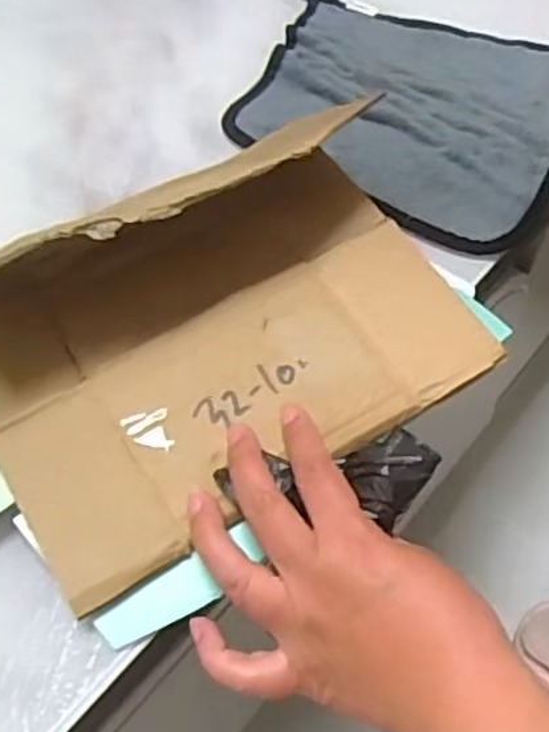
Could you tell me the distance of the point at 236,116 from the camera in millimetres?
565

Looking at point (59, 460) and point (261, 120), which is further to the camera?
point (261, 120)

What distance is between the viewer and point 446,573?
319mm

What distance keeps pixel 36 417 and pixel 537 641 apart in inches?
22.03

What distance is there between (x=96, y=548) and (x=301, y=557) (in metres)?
0.093

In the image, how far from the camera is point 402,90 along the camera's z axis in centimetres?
56.5

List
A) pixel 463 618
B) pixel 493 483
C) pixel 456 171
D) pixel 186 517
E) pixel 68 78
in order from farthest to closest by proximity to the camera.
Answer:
pixel 493 483
pixel 68 78
pixel 456 171
pixel 186 517
pixel 463 618

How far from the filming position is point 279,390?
386 millimetres

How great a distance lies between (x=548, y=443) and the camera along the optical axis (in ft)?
3.011

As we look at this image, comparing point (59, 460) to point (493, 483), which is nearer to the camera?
point (59, 460)

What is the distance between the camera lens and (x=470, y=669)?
29.8cm

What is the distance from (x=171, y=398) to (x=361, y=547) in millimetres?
119

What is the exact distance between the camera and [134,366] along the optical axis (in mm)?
385

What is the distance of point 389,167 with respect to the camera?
0.515 metres

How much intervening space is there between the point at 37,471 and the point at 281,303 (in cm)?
14.7

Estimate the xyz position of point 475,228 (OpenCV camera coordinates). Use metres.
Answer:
(0.124, -0.085, 0.478)

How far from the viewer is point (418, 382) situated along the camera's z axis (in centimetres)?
39.1

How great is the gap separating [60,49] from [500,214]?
0.388 m

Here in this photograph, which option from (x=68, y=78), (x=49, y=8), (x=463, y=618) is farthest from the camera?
(x=49, y=8)

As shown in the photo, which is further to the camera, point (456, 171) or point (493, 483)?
point (493, 483)

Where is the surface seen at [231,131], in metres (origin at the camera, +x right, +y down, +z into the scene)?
(-0.031, -0.168, 0.554)

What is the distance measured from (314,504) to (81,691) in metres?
0.124

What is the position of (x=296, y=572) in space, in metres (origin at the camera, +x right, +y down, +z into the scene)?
(0.009, 0.084, 0.319)
